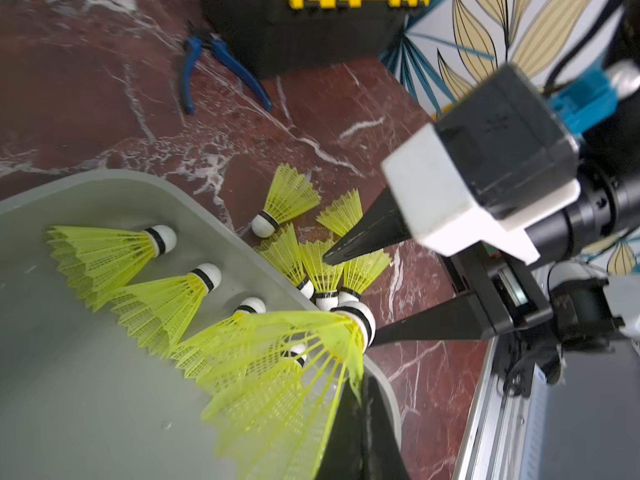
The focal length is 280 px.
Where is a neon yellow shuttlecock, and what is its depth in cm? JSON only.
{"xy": [278, 248], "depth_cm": 27.9}
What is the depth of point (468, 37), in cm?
55.3
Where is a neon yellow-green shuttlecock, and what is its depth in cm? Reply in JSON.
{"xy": [325, 274], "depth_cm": 31.2}
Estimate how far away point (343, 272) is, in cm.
35.0
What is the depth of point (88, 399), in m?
0.214
